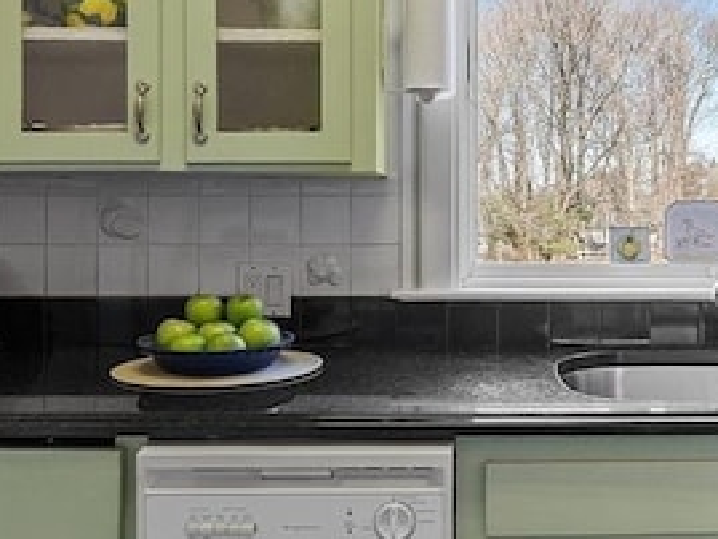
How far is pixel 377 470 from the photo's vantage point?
64.0 inches

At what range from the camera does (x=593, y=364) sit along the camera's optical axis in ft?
7.10

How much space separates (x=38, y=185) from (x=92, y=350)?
39 cm

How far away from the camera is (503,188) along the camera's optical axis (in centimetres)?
238

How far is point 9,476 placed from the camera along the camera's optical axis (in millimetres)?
1715

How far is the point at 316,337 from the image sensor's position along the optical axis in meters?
2.34

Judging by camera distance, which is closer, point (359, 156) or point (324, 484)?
point (324, 484)

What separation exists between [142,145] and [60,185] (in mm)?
444

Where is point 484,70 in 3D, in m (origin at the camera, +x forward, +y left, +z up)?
(2.36, -0.30, 0.47)

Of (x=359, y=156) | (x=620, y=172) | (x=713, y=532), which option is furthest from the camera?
(x=620, y=172)

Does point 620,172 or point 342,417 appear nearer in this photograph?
point 342,417

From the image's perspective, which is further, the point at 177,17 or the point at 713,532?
the point at 177,17

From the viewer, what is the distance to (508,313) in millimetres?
2256

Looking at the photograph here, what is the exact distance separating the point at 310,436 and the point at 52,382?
584 mm

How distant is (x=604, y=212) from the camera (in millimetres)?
2365

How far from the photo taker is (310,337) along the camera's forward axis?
2339mm

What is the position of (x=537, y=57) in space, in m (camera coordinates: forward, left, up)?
(2.35, -0.43, 0.51)

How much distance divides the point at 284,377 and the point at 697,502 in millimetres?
774

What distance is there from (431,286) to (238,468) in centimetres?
79

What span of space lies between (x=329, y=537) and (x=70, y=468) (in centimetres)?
42

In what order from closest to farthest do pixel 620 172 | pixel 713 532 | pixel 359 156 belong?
pixel 713 532, pixel 359 156, pixel 620 172

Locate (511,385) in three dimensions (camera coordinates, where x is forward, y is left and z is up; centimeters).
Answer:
(186, -28, -21)

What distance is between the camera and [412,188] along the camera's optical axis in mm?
2302
